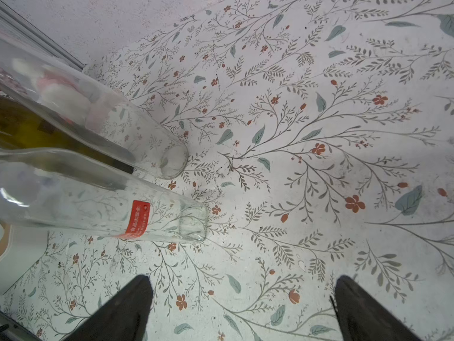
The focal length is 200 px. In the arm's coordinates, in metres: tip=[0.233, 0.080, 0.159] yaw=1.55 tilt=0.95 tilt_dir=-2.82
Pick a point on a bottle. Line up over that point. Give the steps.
Bottle: at (30, 188)
Spot straight below the gripper: (301, 276)
Error right in the image ≈ -0.147 m
Error up in the image ≈ 0.054 m
Image right, in the arm's axes = (cos(yaw), sin(yaw)) = (cos(1.55), sin(1.55)) = (0.021, 1.000)
Image up, in the arm's axes = (-sin(yaw), cos(yaw)) = (-1.000, 0.021)
Move = error right × image right + error up × image up = -0.147 × (0.021, 1.000) + 0.054 × (-1.000, 0.021) = (-0.057, -0.146) m
Target = tip + move = (0.233, 0.080) + (-0.057, -0.146) = (0.176, -0.066) m
Distance to move = √((-0.057)² + (-0.146)²) = 0.157 m
Lined up to begin with (within 0.02 m)? 0.157 ≥ 0.02, so no
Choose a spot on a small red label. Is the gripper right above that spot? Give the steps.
Small red label: at (141, 207)
Spot straight below the gripper: (301, 276)
Error right in the image ≈ -0.131 m
Error up in the image ≈ 0.059 m
Image right, in the arm's axes = (cos(yaw), sin(yaw)) = (cos(1.55), sin(1.55)) = (0.021, 1.000)
Image up, in the arm's axes = (-sin(yaw), cos(yaw)) = (-1.000, 0.021)
Move = error right × image right + error up × image up = -0.131 × (0.021, 1.000) + 0.059 × (-1.000, 0.021) = (-0.062, -0.130) m
Target = tip + move = (0.233, 0.080) + (-0.062, -0.130) = (0.171, -0.050) m
Distance to move = √((-0.062)² + (-0.130)²) = 0.144 m
Lined up (within 0.02 m)? 0.144 ≥ 0.02, so no
